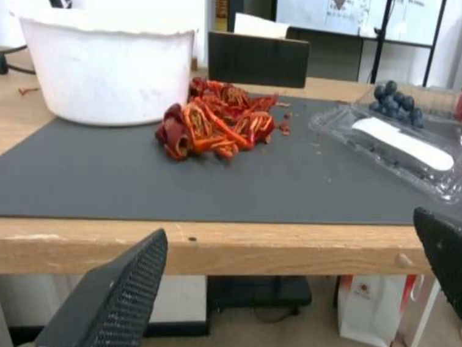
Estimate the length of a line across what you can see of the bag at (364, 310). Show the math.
True size ≈ 24.1 cm
Edge pixels: (337, 309), (403, 313)
Size in pixels = √((403 - 337)² + (313 - 309)²) = 66 px
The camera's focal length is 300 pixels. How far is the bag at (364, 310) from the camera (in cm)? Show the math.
Depth = focal length · true size / size in pixels = 300 · 24.1 / 66 = 109.5 cm
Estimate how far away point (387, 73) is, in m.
2.886
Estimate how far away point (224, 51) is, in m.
0.649
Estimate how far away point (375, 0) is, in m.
2.422
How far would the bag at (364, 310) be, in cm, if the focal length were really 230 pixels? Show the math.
Depth = focal length · true size / size in pixels = 230 · 24.1 / 66 = 84.0 cm
